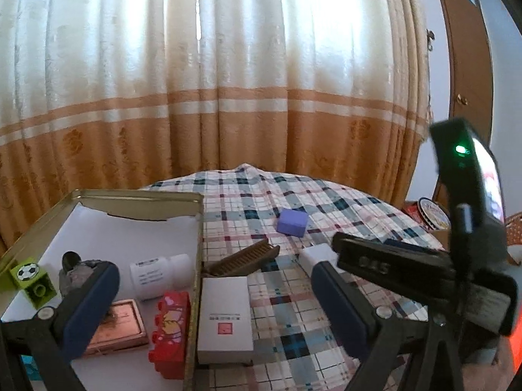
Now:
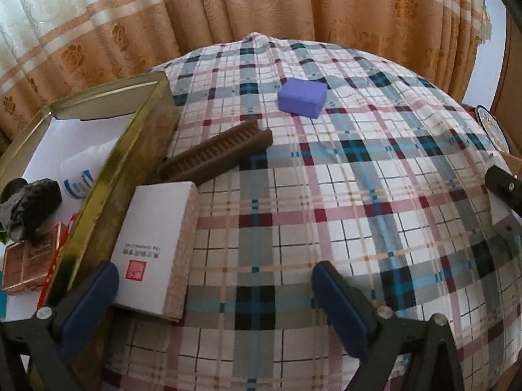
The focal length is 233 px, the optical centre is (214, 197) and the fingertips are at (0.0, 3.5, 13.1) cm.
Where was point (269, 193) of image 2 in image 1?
[284, 284]
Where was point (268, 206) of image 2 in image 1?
[286, 292]
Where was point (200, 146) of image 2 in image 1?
[234, 255]
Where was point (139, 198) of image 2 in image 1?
[208, 285]
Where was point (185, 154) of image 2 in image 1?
[225, 260]
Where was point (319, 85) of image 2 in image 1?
[304, 214]
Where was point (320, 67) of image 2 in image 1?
[299, 198]
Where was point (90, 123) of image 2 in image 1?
[116, 219]
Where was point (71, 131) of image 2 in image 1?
[97, 220]
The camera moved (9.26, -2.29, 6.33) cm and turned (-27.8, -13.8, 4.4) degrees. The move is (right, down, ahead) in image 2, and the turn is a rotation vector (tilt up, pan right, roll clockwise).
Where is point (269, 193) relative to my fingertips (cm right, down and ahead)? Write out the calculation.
Same point in image 1: (284, 284)
Lens distortion: too large to triangulate
Depth by eye ≈ 15.0 cm
Right of the camera = (x − centre x) × depth / focal length = (269 − 214) × 15.0 / 233 = 3.5 cm
Down from the camera = (y − centre y) × depth / focal length = (193 − 197) × 15.0 / 233 = -0.3 cm
From the fingertips = (right, down, depth) − fingertips = (3.5, -0.3, 15.0) − (0.0, 3.5, 13.1) = (3.5, -3.8, 1.9) cm
Between the fingers? no
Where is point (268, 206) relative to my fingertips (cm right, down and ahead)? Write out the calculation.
Same point in image 1: (286, 292)
Lens distortion: too large to triangulate
Depth by eye ≈ 14.4 cm
Right of the camera = (x − centre x) × depth / focal length = (268 − 214) × 14.4 / 233 = 3.3 cm
Down from the camera = (y − centre y) × depth / focal length = (206 − 197) × 14.4 / 233 = 0.6 cm
From the fingertips = (right, down, depth) − fingertips = (3.3, 0.6, 14.4) − (0.0, 3.5, 13.1) = (3.3, -2.9, 1.3) cm
Between the fingers? no
